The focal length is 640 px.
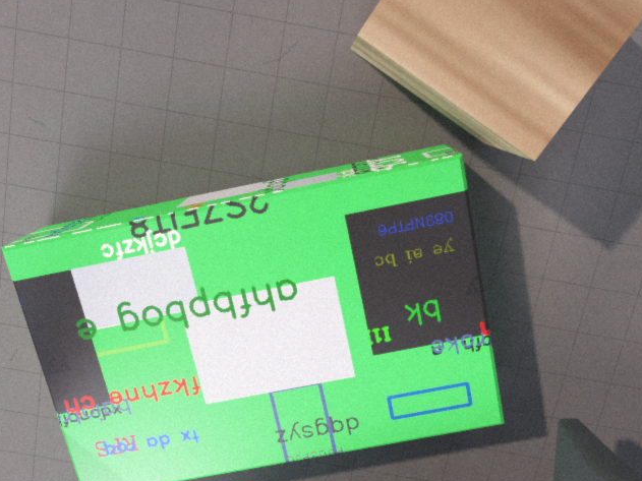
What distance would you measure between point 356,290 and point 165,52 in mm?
66

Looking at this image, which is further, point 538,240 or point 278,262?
point 538,240

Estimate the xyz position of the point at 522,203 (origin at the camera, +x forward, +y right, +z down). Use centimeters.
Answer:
(14.5, 4.6, -0.8)

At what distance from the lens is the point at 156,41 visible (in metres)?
0.138

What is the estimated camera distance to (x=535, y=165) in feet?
0.468

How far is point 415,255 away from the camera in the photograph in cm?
12.6

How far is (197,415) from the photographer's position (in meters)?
0.134

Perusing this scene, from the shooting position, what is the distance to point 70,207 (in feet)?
0.480

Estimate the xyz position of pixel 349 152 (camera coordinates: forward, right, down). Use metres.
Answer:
(0.143, 0.006, -0.020)

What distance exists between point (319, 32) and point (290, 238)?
46 mm

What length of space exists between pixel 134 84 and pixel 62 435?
8.9cm

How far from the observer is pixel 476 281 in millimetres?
127

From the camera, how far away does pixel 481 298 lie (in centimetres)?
12.8

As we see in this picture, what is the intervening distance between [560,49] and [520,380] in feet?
0.276

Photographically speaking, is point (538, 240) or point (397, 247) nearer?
point (397, 247)

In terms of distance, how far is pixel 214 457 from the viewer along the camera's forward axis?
5.38 inches
